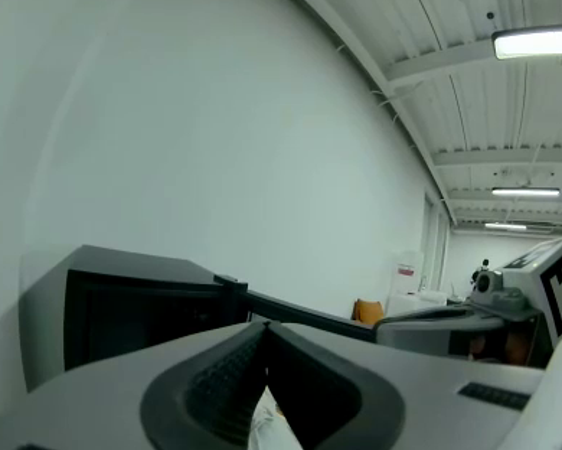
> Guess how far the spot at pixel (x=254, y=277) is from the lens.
The camera is 101.9 cm from the spot at pixel (x=254, y=277).
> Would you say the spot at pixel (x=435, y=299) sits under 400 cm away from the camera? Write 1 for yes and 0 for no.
1
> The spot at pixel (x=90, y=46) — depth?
It's about 43.6 cm away.
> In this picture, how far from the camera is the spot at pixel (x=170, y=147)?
The spot at pixel (x=170, y=147) sits about 71.1 cm away.
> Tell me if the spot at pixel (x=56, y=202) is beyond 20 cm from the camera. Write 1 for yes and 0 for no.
1
